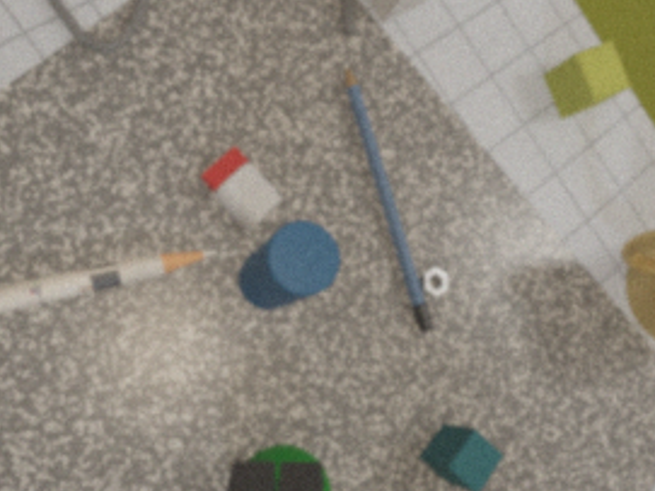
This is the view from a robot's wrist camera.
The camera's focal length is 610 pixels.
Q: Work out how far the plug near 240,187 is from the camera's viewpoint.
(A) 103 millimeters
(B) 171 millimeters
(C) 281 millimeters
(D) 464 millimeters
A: (C) 281 millimeters
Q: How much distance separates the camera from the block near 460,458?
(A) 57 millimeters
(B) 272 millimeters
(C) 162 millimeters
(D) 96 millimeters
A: (B) 272 millimeters
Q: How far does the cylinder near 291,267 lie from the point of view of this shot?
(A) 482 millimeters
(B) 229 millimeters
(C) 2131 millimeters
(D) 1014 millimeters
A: (B) 229 millimeters
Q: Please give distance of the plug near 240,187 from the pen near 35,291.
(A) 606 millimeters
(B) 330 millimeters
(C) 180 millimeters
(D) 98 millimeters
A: (D) 98 millimeters
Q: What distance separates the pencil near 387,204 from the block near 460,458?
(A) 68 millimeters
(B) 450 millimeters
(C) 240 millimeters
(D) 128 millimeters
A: (D) 128 millimeters
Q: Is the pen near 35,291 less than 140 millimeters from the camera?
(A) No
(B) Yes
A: (A) No
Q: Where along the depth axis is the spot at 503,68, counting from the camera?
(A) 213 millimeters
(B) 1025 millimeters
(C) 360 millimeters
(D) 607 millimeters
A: (C) 360 millimeters
